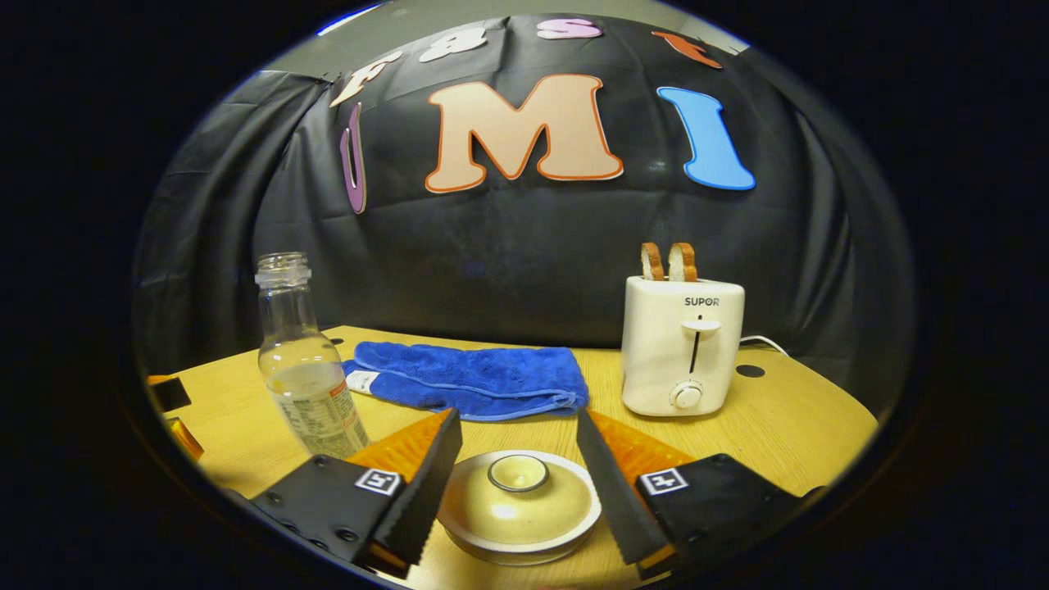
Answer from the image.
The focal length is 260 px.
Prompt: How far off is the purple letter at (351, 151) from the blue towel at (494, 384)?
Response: 69.1 cm

